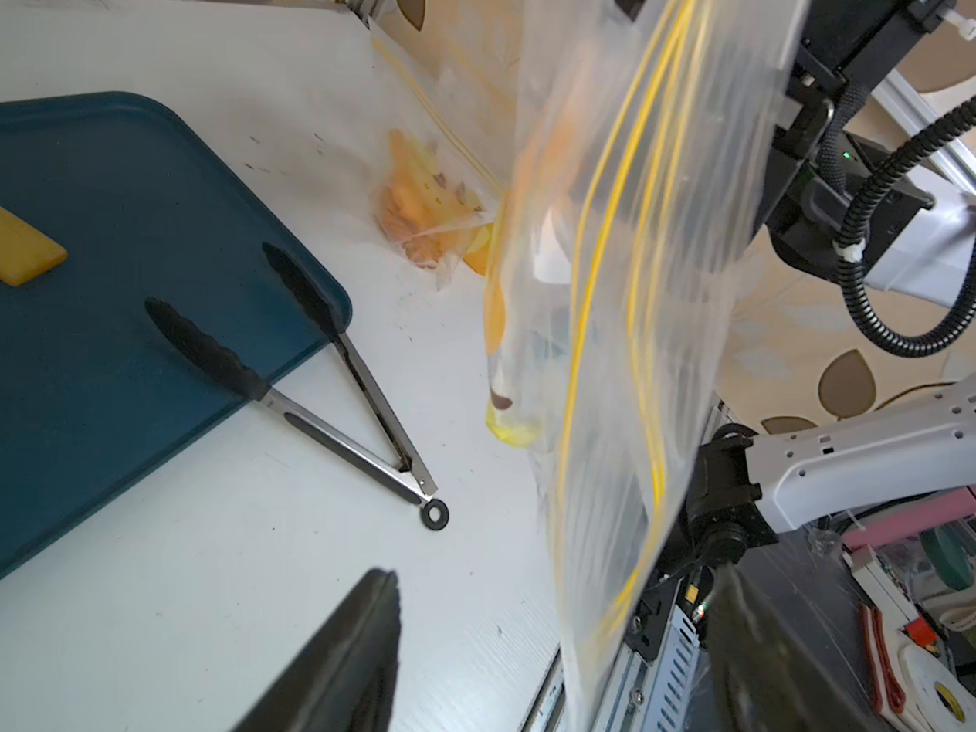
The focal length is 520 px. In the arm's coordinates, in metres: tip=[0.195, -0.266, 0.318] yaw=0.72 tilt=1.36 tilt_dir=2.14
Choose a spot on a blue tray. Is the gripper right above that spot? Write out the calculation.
Blue tray: pixel (5, 401)
Spot straight below the gripper: below the image
Gap right in the image ≈ -0.172 m
Gap up in the image ≈ 0.143 m
Image right, in the arm's axes = (cos(yaw), sin(yaw)) = (cos(0.72), sin(0.72)) = (0.752, 0.659)
Image up, in the arm's axes = (-sin(yaw), cos(yaw)) = (-0.659, 0.752)
Move = gap right × image right + gap up × image up = -0.172 × (0.752, 0.659) + 0.143 × (-0.659, 0.752) = (-0.224, -0.006) m
Goal = tip + move = (0.195, -0.266) + (-0.224, -0.006) = (-0.029, -0.272) m
Length of the move = √((-0.224)² + (-0.006)²) = 0.224 m
Lined up (within 0.02 m)? 0.224 ≥ 0.02, so no
